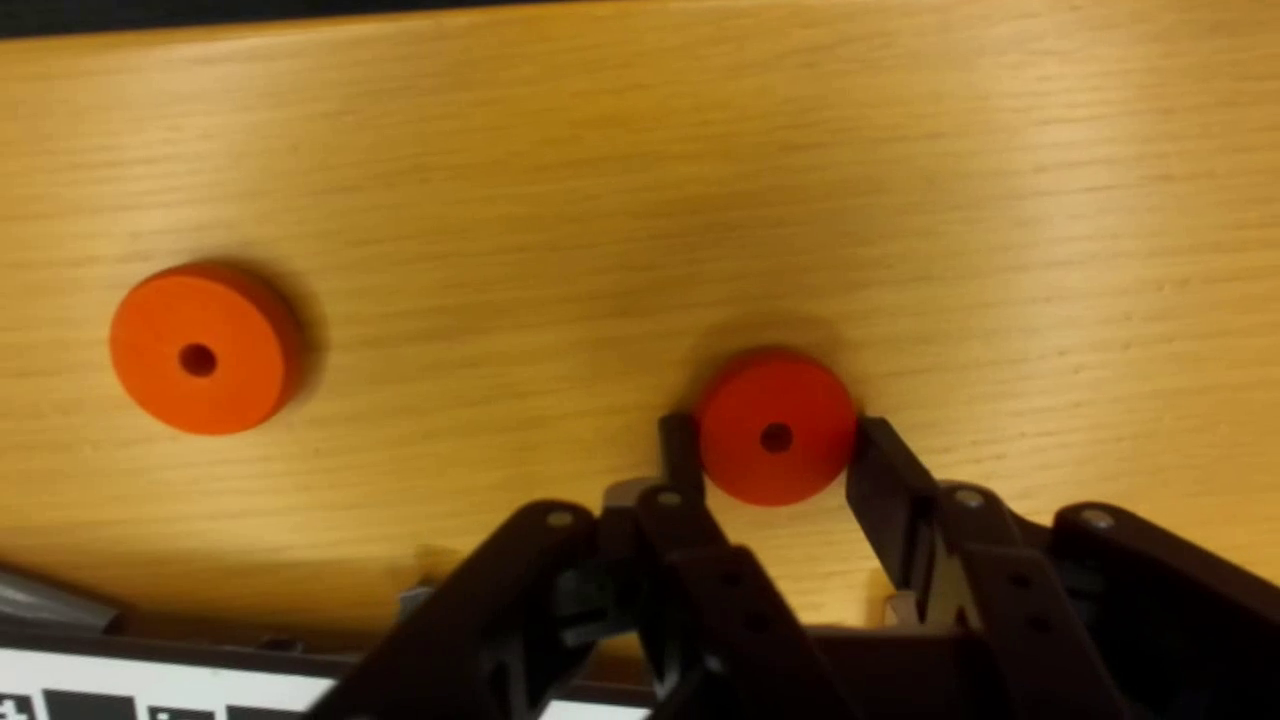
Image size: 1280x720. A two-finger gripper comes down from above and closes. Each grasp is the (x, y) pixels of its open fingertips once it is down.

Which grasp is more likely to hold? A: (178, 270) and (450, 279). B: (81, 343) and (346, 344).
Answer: B

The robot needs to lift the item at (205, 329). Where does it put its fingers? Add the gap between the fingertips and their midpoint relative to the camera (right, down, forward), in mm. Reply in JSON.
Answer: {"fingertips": [[120, 230], [303, 452]], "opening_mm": 59, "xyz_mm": [-92, -4, 160]}

